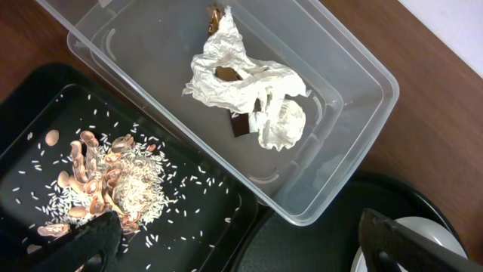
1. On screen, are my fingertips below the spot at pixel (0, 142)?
yes
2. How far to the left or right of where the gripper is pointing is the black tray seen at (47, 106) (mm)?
217 mm to the left
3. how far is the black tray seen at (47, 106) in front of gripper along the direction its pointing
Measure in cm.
18.8 cm
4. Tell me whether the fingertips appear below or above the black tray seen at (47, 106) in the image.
below
